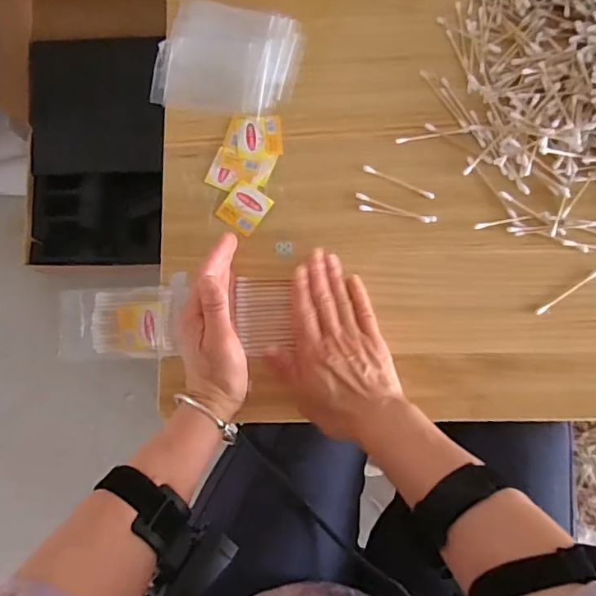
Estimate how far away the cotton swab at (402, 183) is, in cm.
50.9
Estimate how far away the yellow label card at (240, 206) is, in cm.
51.0
